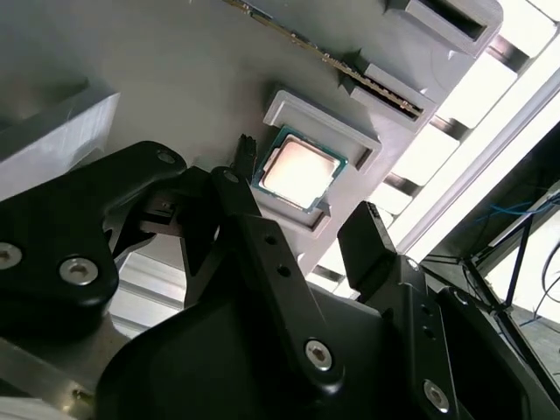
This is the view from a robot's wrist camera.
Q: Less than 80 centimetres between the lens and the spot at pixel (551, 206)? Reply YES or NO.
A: NO.
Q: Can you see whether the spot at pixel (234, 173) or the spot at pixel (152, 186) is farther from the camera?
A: That's the spot at pixel (234, 173).
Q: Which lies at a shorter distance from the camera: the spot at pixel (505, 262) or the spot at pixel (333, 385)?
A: The spot at pixel (333, 385) sits closer.
